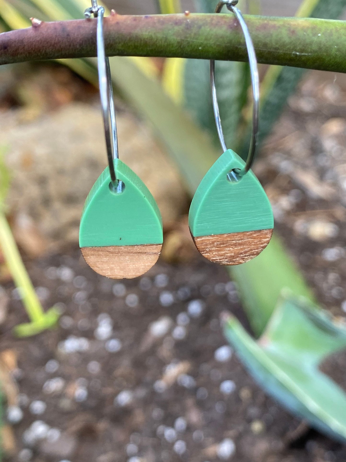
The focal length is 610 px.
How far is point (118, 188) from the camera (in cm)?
8.9
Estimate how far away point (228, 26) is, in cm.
8.3
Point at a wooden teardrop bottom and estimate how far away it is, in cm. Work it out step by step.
Location: (122, 259)
Endpoints: (85, 260), (159, 256)
Apparent size = √((159 − 85)² + (260 − 256)²) = 74 px
Physical size ≈ 1.1 cm
Distance = focal length × physical size / apparent size = 610 × 1.1 / 74 = 9.1 cm
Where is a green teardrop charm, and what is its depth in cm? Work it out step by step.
Location: (121, 225)
Endpoints: (118, 159), (121, 277)
Apparent size = √((121 − 118)² + (277 − 159)²) = 118 px
Physical size ≈ 1.7 cm
Distance = focal length × physical size / apparent size = 610 × 1.7 / 118 = 8.8 cm
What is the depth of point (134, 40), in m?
0.083
